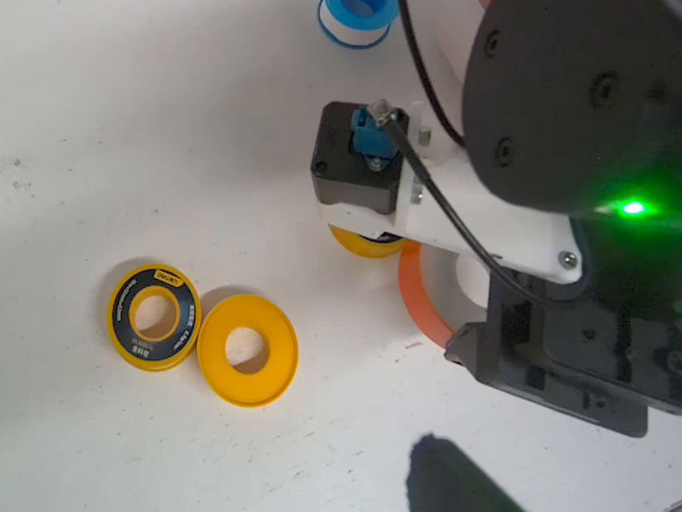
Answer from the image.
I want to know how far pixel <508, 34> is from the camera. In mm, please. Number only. 142
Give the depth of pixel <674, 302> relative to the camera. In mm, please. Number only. 209
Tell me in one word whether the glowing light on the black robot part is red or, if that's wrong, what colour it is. Green
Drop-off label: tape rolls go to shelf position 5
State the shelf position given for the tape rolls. Shelf position 5
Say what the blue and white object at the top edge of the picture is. A spool of white tape
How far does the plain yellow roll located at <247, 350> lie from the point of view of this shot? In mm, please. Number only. 331
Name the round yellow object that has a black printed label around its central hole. A roll of tape
